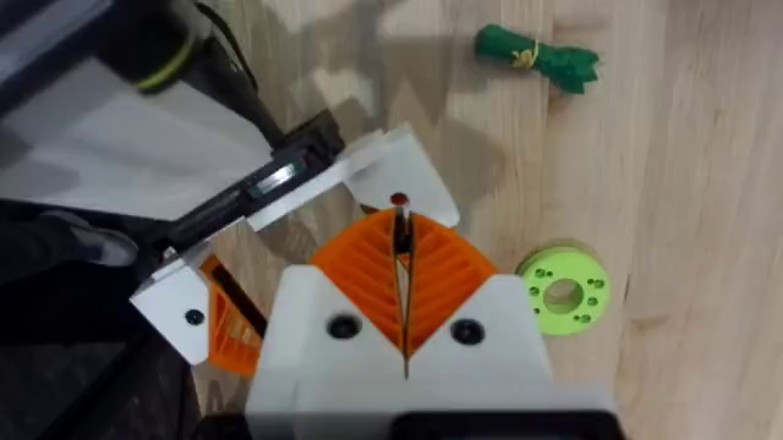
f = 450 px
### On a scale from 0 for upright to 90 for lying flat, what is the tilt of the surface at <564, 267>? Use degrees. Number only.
87

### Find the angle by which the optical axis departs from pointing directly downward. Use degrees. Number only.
20

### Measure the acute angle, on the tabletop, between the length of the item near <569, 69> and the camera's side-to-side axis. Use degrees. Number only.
13

